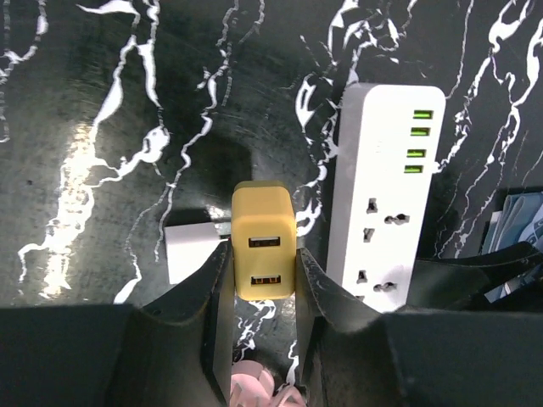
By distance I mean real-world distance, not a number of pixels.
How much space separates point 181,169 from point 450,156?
0.195 metres

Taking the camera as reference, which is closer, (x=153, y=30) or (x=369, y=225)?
(x=153, y=30)

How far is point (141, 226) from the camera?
189 mm

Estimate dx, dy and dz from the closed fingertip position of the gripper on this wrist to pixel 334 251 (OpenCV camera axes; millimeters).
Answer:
(44, 11, 78)

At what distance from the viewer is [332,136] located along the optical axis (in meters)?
0.209

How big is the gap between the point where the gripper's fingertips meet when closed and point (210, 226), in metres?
0.054

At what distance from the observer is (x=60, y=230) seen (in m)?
0.175

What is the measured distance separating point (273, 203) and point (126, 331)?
10.6 centimetres

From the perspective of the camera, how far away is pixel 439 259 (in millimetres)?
254

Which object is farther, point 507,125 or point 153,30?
point 507,125

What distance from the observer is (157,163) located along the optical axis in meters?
0.180

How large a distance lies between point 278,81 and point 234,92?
26 millimetres

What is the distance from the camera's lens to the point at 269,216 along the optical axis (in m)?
0.127

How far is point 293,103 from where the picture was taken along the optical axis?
19.3 cm

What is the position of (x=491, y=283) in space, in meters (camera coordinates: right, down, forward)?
(0.164, 0.058, 0.245)

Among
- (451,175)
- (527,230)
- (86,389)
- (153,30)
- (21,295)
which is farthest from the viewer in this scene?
(527,230)

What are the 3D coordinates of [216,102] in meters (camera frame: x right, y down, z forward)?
(-0.030, -0.057, 0.179)

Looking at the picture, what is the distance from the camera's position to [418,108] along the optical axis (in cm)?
17.9

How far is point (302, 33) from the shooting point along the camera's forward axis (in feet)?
0.593

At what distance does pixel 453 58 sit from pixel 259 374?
0.253m

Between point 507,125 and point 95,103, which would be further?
point 507,125

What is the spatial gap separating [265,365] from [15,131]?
0.733 ft

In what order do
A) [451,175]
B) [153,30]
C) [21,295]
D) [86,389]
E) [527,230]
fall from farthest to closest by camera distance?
[527,230] → [451,175] → [21,295] → [153,30] → [86,389]

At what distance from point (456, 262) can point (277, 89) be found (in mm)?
186

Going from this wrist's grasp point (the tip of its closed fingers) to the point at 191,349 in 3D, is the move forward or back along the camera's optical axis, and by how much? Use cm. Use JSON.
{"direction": "back", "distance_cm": 9.9}

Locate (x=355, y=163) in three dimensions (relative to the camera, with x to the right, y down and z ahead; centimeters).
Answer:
(4.7, -2.5, 18.8)

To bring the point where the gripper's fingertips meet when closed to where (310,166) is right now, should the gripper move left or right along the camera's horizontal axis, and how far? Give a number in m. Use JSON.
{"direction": "right", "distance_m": 0.026}
